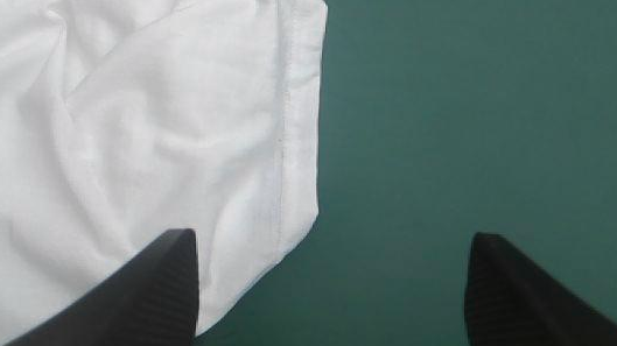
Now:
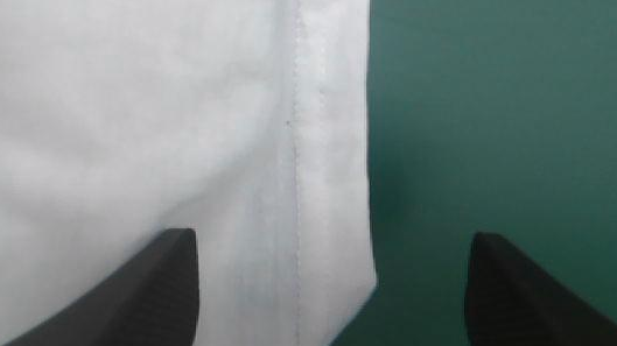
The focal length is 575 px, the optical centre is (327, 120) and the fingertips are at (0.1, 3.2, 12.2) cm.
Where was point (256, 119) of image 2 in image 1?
[266, 130]
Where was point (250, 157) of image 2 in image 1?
[262, 149]
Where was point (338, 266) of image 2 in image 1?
[301, 203]
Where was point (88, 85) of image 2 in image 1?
[197, 109]
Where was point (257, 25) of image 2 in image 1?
[269, 88]
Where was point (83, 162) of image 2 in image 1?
[195, 139]
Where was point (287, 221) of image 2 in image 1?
[277, 181]
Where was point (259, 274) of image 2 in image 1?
[263, 205]
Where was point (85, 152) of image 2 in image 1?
[194, 135]
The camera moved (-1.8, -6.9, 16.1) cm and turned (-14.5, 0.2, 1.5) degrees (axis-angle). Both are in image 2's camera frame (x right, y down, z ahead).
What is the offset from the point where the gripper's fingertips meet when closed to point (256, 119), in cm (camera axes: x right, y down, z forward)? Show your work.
Same point in image 1: (266, 130)
Lens distortion: small
With the camera's turn undone = (266, 130) rotated by (14.5, -0.2, -1.5) degrees = (261, -16)
Parallax in y = -16 − 119 = -135 px
Pixels from centre = -16 − 120 = -136 px
Depth = (focal length × move down − pixels from centre × move ahead) ÷ parallax = (575 × (-6.9) − (-136) × 16.1) ÷ (-135) = (-3967.5 − (-2189.6)) ÷ (-135) = -1777.9 ÷ (-135) = 13.2 cm
Right of the camera = (x − centre x) × depth ÷ focal length = (256 − 327) × 13.2 ÷ 575 = -1.6 cm
Down from the camera = (y − centre y) × depth ÷ focal length = (119 − 120) × 13.2 ÷ 575 = 0.0 cm
Offset = (right, down, depth) − fingertips = (-1.6, 0.0, 13.2) − (0.1, 3.2, 12.2) = (-1.7, -3.2, 1.0) cm
Between the fingers? no
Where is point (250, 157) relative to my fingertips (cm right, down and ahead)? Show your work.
Same point in image 1: (262, 149)
Lens distortion: small
With the camera's turn undone = (262, 149) rotated by (14.5, -0.2, -1.5) degrees = (258, 4)
Parallax in y = 4 − 157 = -153 px
Pixels from centre = 4 − 120 = -116 px
Depth = (focal length × move down − pixels from centre × move ahead) ÷ parallax = (575 × (-6.9) − (-116) × 16.1) ÷ (-153) = (-3967.5 − (-1867.6)) ÷ (-153) = -2099.9 ÷ (-153) = 13.7 cm
Right of the camera = (x − centre x) × depth ÷ focal length = (250 − 327) × 13.7 ÷ 575 = -1.8 cm
Down from the camera = (y − centre y) × depth ÷ focal length = (157 − 120) × 13.7 ÷ 575 = 0.9 cm
Offset = (right, down, depth) − fingertips = (-1.8, 0.9, 13.7) − (0.1, 3.2, 12.2) = (-1.9, -2.3, 1.5) cm
Between the fingers? no
